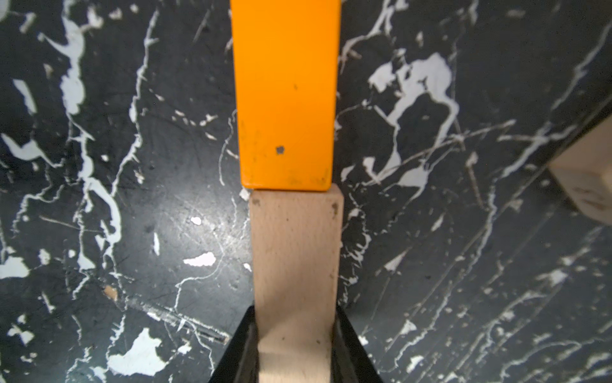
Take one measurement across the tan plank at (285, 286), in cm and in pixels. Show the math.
Physical span ≈ 2.8 cm
Edges: (253, 288), (337, 283)
Span in pixels = √((337 - 253)² + (288 - 283)²) = 84 px
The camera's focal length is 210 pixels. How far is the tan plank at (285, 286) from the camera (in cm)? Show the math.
Distance = focal length × physical span / span in pixels = 210 × 2.8 / 84 = 7.0 cm
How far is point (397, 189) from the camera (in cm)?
7.9
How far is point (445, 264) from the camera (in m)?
0.09
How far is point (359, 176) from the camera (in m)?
0.08
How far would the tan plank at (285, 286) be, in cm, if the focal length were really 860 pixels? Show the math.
Distance = focal length × physical span / span in pixels = 860 × 2.8 / 84 = 28.7 cm
